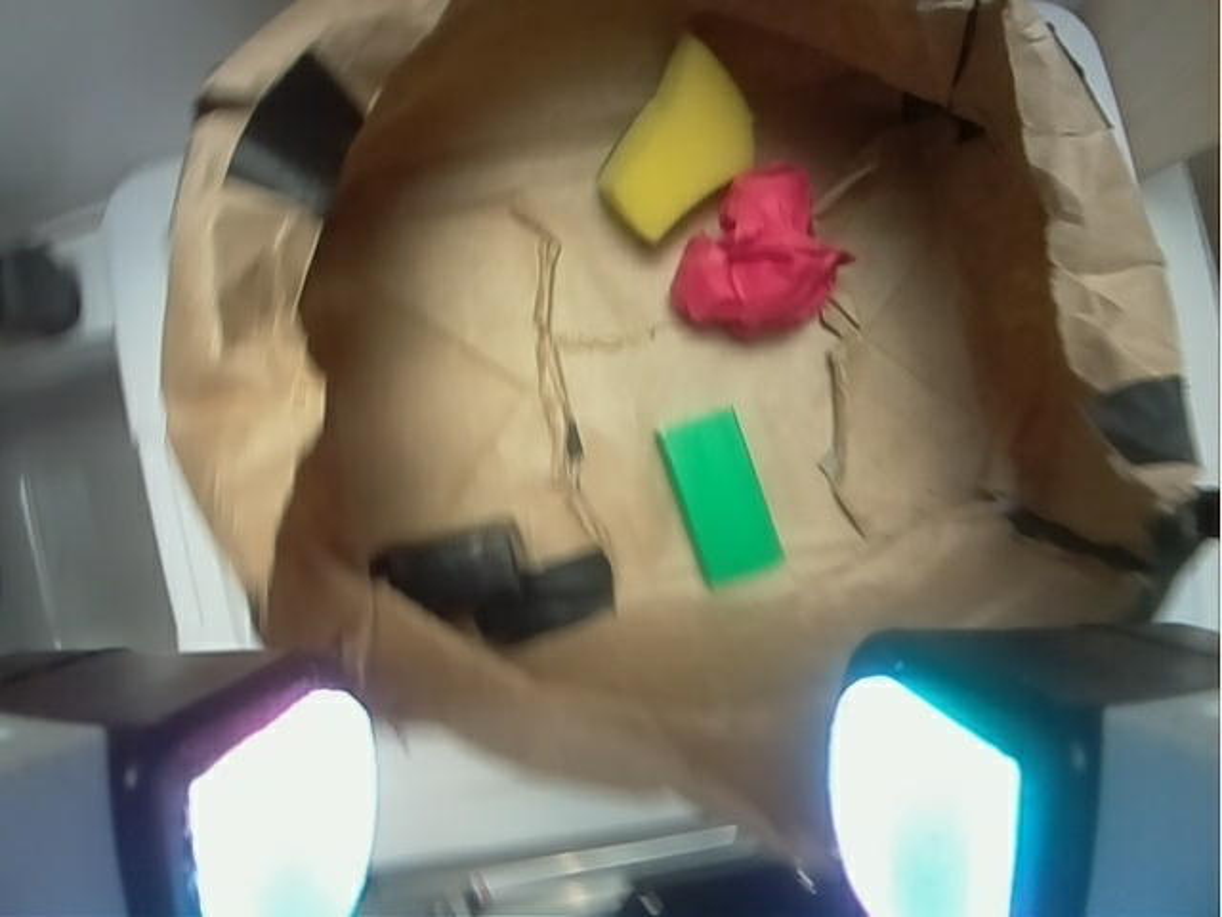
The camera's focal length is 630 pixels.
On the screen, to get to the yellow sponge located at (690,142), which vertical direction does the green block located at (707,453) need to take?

Up.

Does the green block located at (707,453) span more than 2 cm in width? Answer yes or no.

Yes.

